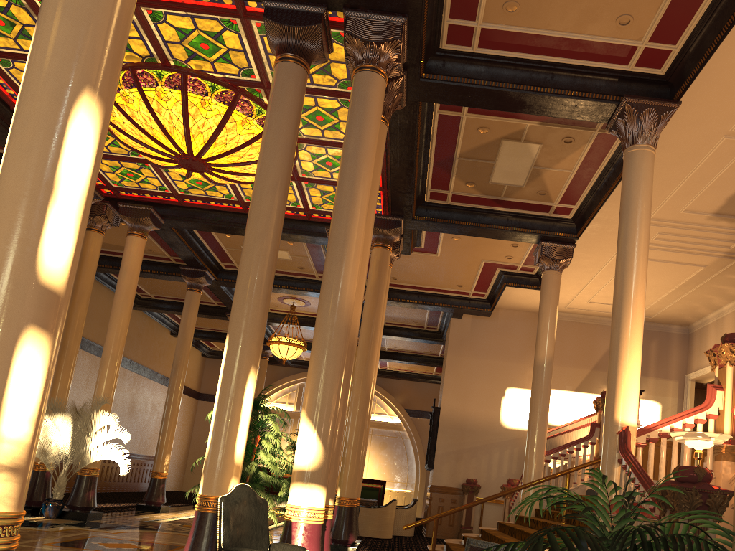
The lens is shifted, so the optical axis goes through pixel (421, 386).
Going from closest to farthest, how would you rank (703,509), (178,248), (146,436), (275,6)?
(703,509)
(275,6)
(178,248)
(146,436)

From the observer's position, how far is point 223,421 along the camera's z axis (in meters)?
5.78

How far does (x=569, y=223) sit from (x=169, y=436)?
1010 cm

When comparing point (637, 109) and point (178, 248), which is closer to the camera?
point (637, 109)

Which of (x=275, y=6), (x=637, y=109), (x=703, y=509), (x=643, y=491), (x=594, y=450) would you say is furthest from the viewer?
(x=594, y=450)

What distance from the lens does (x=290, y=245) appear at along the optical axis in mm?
13920

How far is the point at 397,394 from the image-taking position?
2805 cm

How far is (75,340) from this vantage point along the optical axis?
38.1ft

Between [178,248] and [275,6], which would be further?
[178,248]

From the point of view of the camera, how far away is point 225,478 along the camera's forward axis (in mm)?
5716

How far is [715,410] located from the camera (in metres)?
6.89

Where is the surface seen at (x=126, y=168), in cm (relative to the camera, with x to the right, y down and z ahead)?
(-519, -386, 1105)

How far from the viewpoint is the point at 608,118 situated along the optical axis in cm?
765

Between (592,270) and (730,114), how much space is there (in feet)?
19.1

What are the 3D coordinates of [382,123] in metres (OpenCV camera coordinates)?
(-0.44, -3.06, 7.25)

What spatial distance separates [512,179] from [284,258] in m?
6.70

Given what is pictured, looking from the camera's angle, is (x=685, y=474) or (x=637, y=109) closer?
(x=685, y=474)

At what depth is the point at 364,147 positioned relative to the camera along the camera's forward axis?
6.27 metres

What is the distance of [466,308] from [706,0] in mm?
10350

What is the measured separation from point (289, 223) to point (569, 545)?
11.3 m

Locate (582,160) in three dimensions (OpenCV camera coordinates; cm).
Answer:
(239, -333, 918)

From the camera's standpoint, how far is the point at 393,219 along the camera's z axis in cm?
1106

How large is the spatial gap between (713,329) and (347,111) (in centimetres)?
1121
